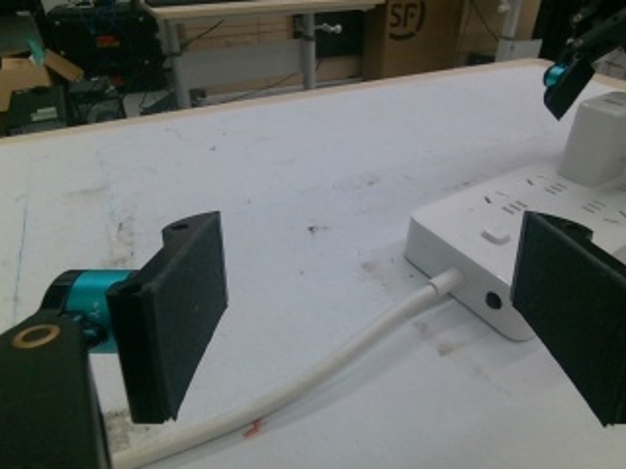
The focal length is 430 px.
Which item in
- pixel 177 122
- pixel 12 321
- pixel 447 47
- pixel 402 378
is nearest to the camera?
pixel 402 378

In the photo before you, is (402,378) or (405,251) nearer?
(402,378)

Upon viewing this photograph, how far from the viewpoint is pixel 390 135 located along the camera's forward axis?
0.410 meters

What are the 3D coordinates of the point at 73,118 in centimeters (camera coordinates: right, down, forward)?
(-82.4, -40.1, 149.5)

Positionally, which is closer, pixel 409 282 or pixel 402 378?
pixel 402 378

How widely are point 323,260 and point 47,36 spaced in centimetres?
296.6

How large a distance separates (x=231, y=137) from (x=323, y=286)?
8.91 inches

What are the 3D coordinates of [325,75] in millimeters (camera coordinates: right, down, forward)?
(85, -1047, 2782)

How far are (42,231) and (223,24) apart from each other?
7.552 feet

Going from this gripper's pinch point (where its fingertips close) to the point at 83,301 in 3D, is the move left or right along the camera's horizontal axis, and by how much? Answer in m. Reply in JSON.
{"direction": "left", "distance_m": 0.056}

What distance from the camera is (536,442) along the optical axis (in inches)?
6.44

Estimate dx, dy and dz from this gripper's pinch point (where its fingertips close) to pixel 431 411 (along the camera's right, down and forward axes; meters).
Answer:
(0.035, 0.067, 0.063)

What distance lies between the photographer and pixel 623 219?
236 millimetres

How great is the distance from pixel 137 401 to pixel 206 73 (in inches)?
79.67

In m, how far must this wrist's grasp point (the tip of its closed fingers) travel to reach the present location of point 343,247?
0.155

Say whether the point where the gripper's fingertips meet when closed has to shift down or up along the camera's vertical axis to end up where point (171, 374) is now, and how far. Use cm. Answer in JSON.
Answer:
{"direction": "down", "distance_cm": 1.7}

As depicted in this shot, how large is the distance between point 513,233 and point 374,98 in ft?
1.046

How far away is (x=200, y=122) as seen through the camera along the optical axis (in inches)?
17.43

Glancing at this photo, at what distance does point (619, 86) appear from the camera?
0.543 metres

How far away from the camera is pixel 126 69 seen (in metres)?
2.656

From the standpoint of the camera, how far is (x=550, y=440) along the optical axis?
16.4cm

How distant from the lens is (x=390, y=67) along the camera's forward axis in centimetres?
266.8

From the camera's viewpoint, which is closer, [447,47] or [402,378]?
[402,378]

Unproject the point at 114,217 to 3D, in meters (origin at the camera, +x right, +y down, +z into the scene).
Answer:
(-0.137, -0.012, 0.301)

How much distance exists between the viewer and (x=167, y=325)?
0.244ft

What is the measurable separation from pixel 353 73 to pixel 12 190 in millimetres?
2767

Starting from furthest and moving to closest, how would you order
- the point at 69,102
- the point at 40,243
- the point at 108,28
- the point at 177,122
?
the point at 108,28
the point at 69,102
the point at 177,122
the point at 40,243
